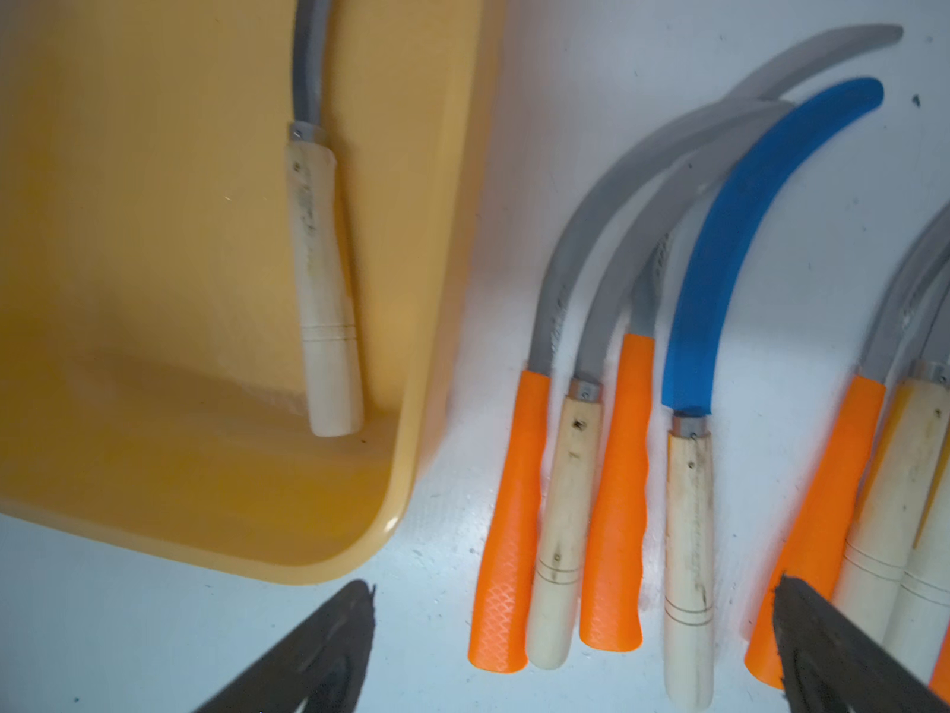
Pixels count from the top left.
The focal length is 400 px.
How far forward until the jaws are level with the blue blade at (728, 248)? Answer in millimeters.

118 mm

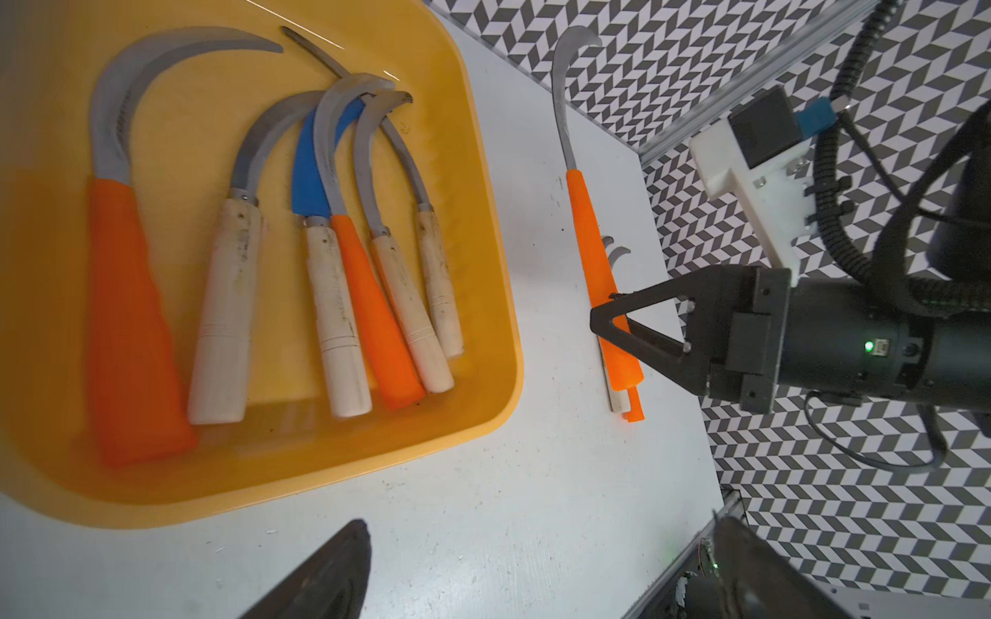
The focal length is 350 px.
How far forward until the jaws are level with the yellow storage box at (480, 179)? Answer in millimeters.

257 mm

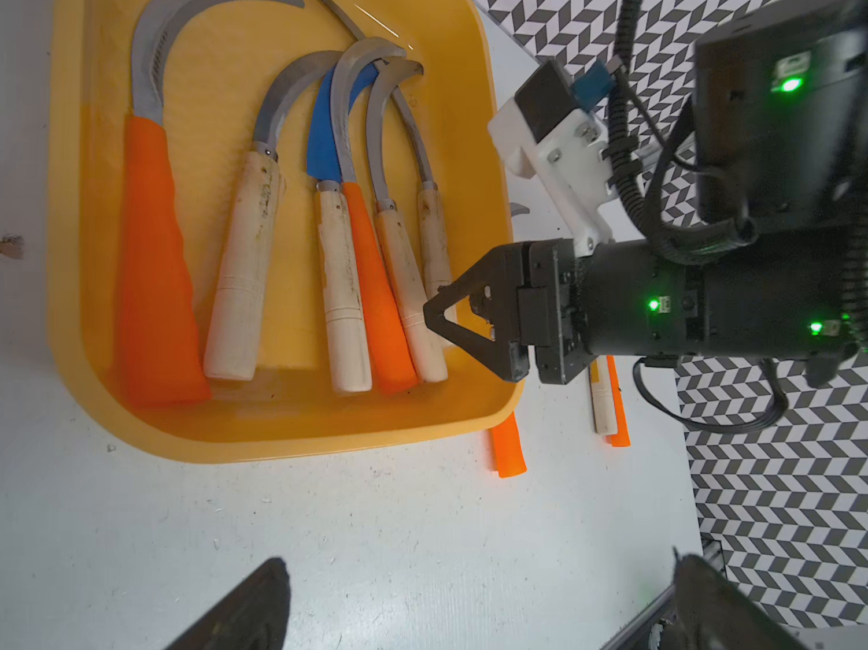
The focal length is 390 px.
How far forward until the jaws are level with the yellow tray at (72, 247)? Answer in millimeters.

70 mm

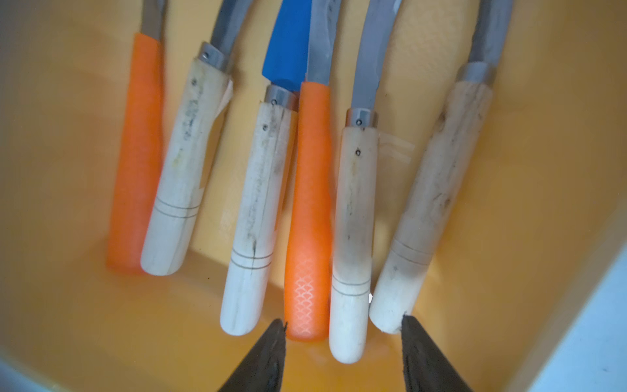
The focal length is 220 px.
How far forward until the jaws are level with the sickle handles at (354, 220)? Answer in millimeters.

37 mm

